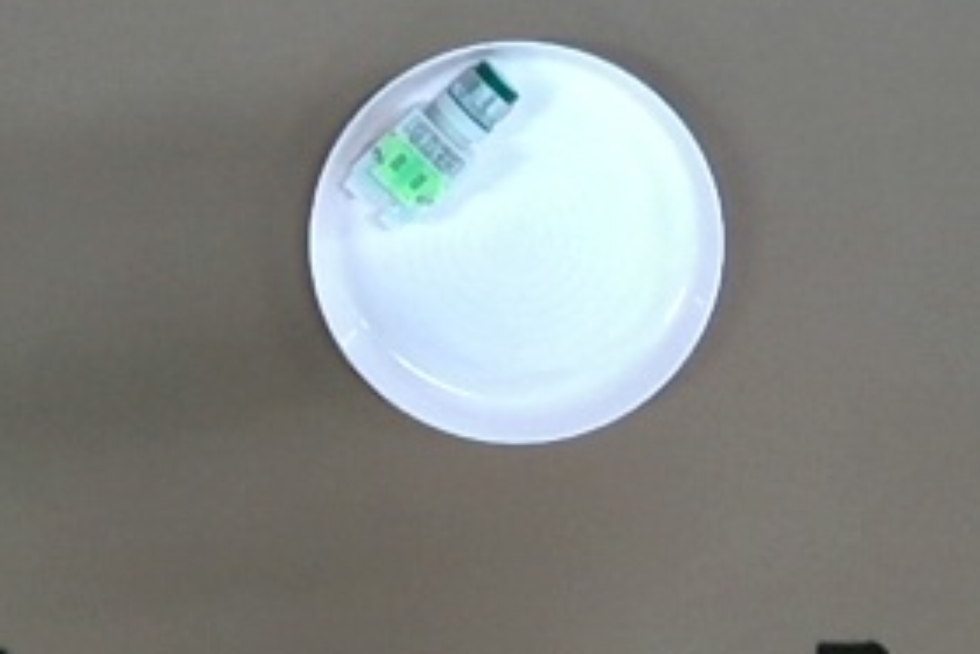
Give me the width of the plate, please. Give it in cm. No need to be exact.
18cm
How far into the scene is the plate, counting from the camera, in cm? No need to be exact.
62cm
